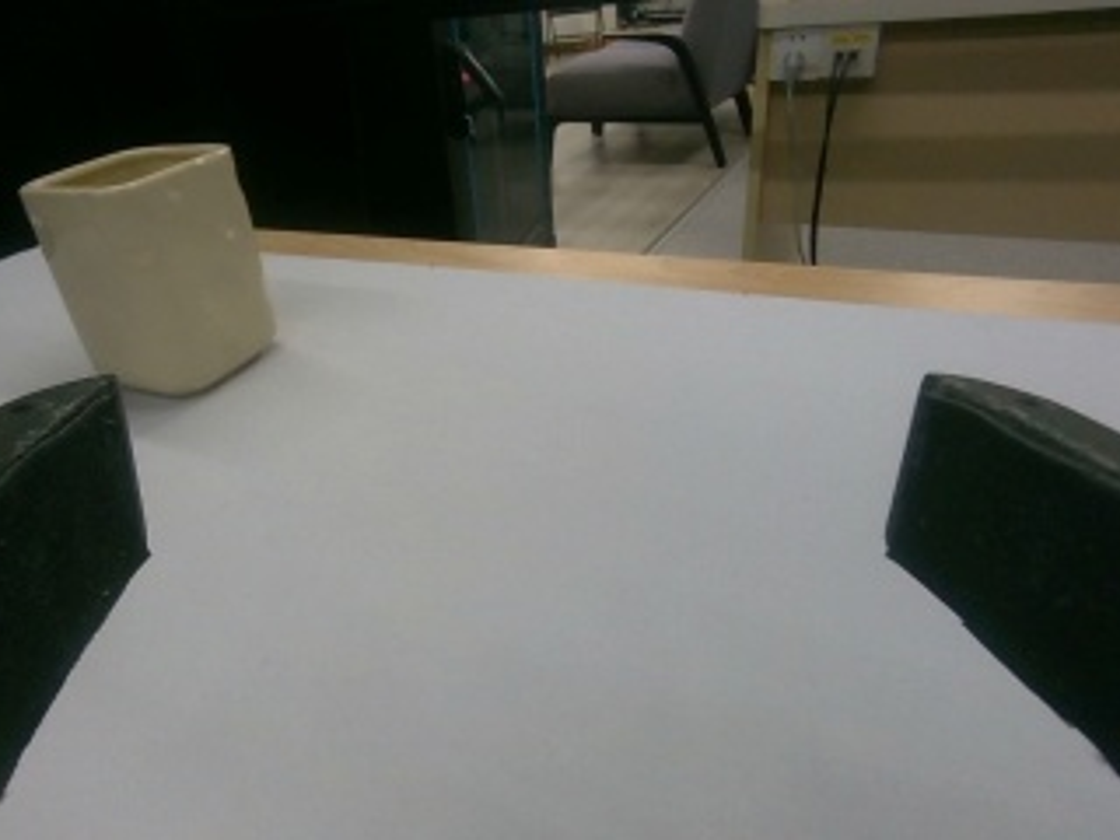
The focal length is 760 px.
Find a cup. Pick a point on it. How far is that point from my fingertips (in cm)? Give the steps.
Where the fingertips would meet: at (520, 463), depth ~ 11.2 cm
Cup: at (138, 215), depth ~ 33.6 cm
Forward = object depth - fingertip depth = 33.6 - 11.2 = 22.4 cm
Right of the fingertips ~ -15.2 cm
Down from the fingertips ~ -9.7 cm
Straight-line distance = sqrt(forward**2 + right**2 + down**2) = sqrt(22.4**2 + (-15.2)**2 + (-9.7)**2) = 28.8 cm
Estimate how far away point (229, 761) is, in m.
0.203
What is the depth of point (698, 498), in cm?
27.3
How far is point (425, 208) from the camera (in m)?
1.673
